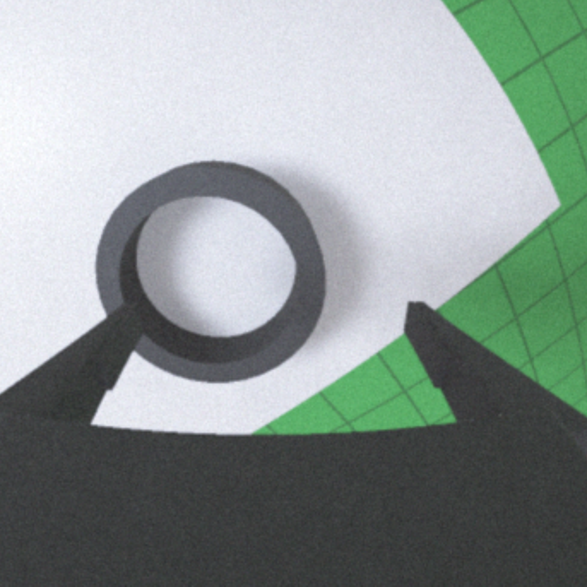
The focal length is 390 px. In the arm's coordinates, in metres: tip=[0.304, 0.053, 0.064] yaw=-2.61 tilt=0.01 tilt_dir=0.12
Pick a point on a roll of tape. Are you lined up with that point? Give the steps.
Roll of tape: at (183, 343)
Spot straight below the gripper: (273, 257)
Gap right in the picture ≈ -0.043 m
Gap up in the picture ≈ -0.038 m
Picture right, in the arm's axes = (cos(yaw), sin(yaw)) = (cos(-2.61), sin(-2.61)) = (-0.862, -0.507)
Picture up, in the arm's axes = (-sin(yaw), cos(yaw)) = (0.507, -0.862)
Move = gap right * picture right + gap up * picture up = -0.043 * (-0.862, -0.507) + (-0.038) * (0.507, -0.862) = (0.018, 0.055) m
New position = tip + move = (0.304, 0.053) + (0.018, 0.055) = (0.322, 0.108) m
Distance to move = sqrt(0.018^2 + 0.055^2) = 0.058 m
Lined up (within 0.02 m)? 0.058 >= 0.02, so no
